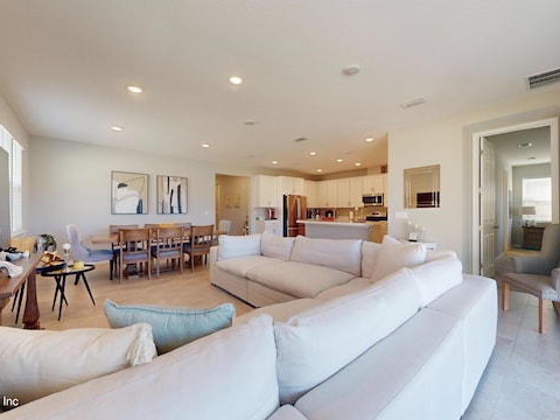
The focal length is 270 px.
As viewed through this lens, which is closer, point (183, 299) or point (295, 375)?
point (295, 375)

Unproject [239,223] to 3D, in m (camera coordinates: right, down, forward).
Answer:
(-1.31, 0.44, 8.74)

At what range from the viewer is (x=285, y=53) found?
2.33 m

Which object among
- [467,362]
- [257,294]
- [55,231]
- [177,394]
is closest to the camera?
[177,394]

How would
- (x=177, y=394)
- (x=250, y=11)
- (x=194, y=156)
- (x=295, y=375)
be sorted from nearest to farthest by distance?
(x=177, y=394) < (x=295, y=375) < (x=250, y=11) < (x=194, y=156)

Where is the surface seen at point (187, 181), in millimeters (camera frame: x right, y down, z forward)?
(-2365, -731, 6866)

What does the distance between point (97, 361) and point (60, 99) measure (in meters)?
3.89

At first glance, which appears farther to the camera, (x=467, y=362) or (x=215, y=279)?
(x=215, y=279)

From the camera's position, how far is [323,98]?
3.26 metres

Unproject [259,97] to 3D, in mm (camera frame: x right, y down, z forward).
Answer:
(-244, -1359, 3228)

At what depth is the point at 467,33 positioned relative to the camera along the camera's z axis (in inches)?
80.6

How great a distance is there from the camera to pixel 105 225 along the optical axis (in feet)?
19.0

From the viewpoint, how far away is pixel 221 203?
955 cm

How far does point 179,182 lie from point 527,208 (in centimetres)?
940

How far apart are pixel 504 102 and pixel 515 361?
3043 millimetres

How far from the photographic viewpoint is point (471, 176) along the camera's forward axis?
3.79 m

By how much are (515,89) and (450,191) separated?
4.67 feet

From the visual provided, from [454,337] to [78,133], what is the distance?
6.02 metres

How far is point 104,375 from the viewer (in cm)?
68

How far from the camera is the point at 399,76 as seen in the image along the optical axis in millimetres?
2708

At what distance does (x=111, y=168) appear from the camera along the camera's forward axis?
5809mm

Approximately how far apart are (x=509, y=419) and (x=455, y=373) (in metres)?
0.64

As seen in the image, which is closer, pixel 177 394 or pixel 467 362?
pixel 177 394
